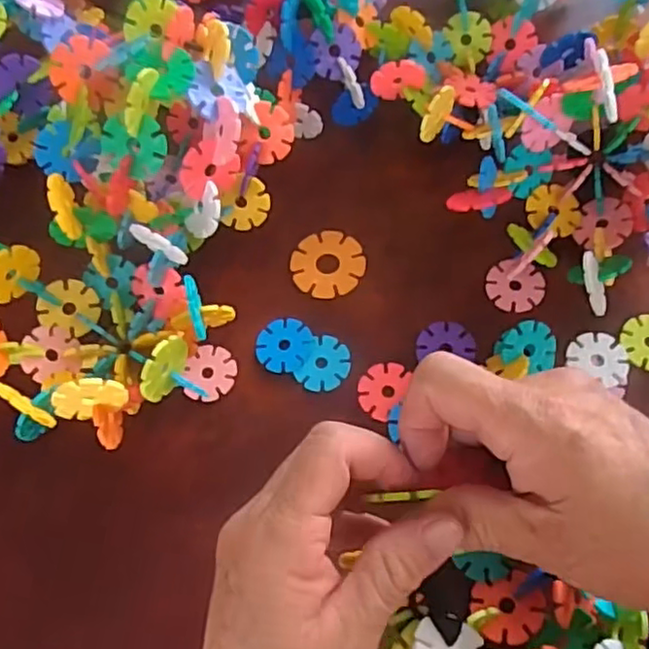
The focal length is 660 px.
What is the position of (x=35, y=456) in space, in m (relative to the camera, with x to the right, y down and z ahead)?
(-0.154, 0.070, 0.350)

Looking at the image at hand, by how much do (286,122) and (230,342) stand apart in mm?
125

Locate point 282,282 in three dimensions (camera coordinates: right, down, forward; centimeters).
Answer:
(-2.5, -2.5, 38.9)

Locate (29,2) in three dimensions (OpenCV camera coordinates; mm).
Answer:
(-163, -178, 363)

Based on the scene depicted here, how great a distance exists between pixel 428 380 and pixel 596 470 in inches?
2.22

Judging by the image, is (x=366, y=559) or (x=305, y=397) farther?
(x=305, y=397)

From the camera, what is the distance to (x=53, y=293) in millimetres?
353

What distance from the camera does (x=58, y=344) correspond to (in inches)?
13.90

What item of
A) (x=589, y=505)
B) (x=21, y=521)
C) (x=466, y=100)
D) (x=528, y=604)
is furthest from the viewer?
(x=466, y=100)

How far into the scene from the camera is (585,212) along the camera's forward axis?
37.5 centimetres

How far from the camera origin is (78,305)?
0.359m

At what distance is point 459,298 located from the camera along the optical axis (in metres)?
0.378

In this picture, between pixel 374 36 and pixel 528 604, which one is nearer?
pixel 528 604

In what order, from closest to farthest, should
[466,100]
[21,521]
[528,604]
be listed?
[528,604] < [21,521] < [466,100]

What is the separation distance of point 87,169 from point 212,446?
6.29 inches

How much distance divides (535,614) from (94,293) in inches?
10.78

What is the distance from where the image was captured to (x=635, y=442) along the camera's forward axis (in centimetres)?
19.9

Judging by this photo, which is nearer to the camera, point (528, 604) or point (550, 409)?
point (550, 409)

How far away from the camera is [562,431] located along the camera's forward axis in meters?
0.195

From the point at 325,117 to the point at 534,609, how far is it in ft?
1.004

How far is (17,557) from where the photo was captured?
13.32 inches

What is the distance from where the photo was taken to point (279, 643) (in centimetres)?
19.7

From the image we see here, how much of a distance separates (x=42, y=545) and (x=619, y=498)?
28.2cm
